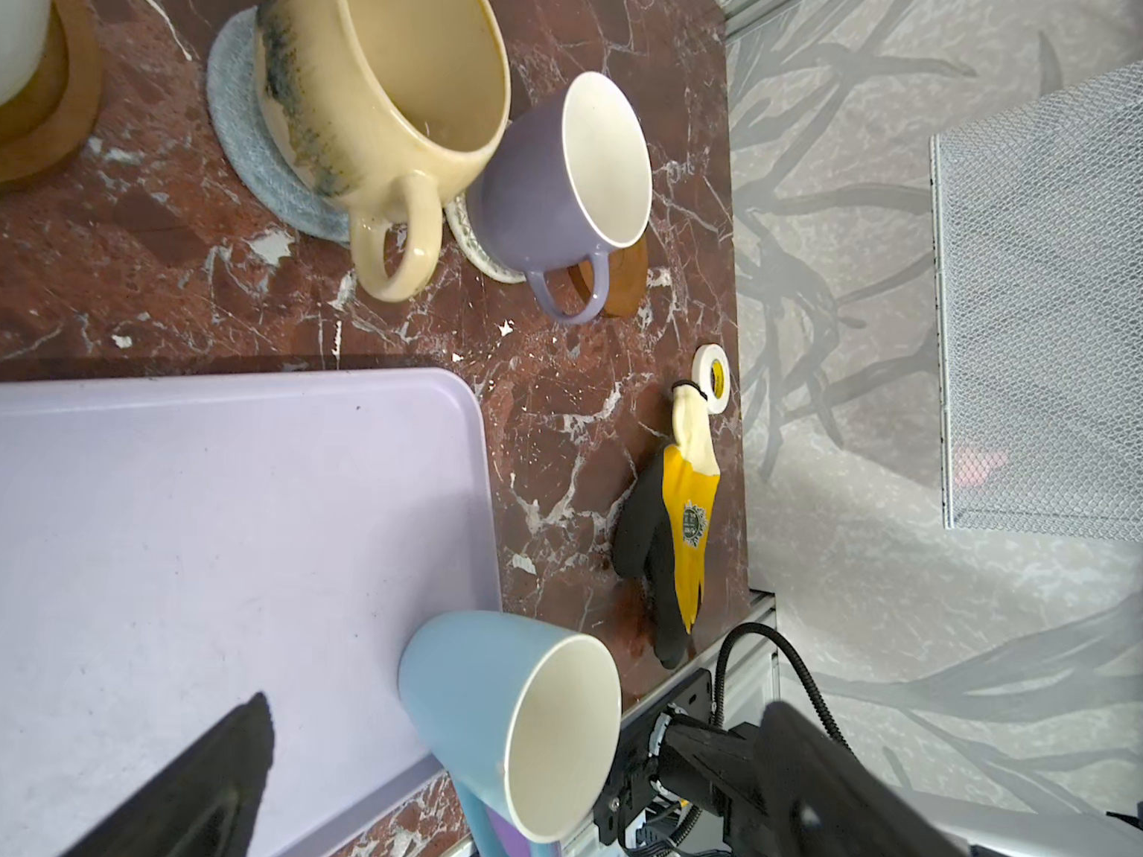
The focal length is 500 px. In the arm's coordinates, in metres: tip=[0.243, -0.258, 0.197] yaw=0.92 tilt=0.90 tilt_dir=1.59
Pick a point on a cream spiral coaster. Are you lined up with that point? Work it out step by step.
Cream spiral coaster: at (471, 246)
Where the gripper would land if lowered straight down: (216, 581)
Error right in the image ≈ 0.143 m
Error up in the image ≈ 0.183 m
Image right, in the arm's axes = (cos(yaw), sin(yaw)) = (cos(0.92), sin(0.92)) = (0.606, 0.796)
Image up, in the arm's axes = (-sin(yaw), cos(yaw)) = (-0.796, 0.606)
Move = error right * image right + error up * image up = 0.143 * (0.606, 0.796) + 0.183 * (-0.796, 0.606) = (-0.059, 0.225) m
Goal = tip + move = (0.243, -0.258) + (-0.059, 0.225) = (0.184, -0.033) m
Distance to move = sqrt((-0.059)^2 + 0.225^2) = 0.233 m
Lined up (within 0.02 m)? 0.233 >= 0.02, so no
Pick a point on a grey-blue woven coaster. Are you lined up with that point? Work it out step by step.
Grey-blue woven coaster: at (241, 155)
Where the gripper would land if lowered straight down: (216, 581)
Error right in the image ≈ 0.005 m
Error up in the image ≈ 0.183 m
Image right, in the arm's axes = (cos(yaw), sin(yaw)) = (cos(0.92), sin(0.92)) = (0.606, 0.796)
Image up, in the arm's axes = (-sin(yaw), cos(yaw)) = (-0.796, 0.606)
Move = error right * image right + error up * image up = 0.005 * (0.606, 0.796) + 0.183 * (-0.796, 0.606) = (-0.143, 0.115) m
Goal = tip + move = (0.243, -0.258) + (-0.143, 0.115) = (0.100, -0.143) m
Distance to move = sqrt((-0.143)^2 + 0.115^2) = 0.184 m
Lined up (within 0.02 m)? 0.184 >= 0.02, so no
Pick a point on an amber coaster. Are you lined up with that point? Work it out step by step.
Amber coaster: at (55, 116)
Where the gripper would land if lowered straight down: (216, 581)
Error right in the image ≈ -0.058 m
Error up in the image ≈ 0.169 m
Image right, in the arm's axes = (cos(yaw), sin(yaw)) = (cos(0.92), sin(0.92)) = (0.606, 0.796)
Image up, in the arm's axes = (-sin(yaw), cos(yaw)) = (-0.796, 0.606)
Move = error right * image right + error up * image up = -0.058 * (0.606, 0.796) + 0.169 * (-0.796, 0.606) = (-0.170, 0.056) m
Goal = tip + move = (0.243, -0.258) + (-0.170, 0.056) = (0.073, -0.202) m
Distance to move = sqrt((-0.170)^2 + 0.056^2) = 0.179 m
Lined up (within 0.02 m)? 0.179 >= 0.02, so no
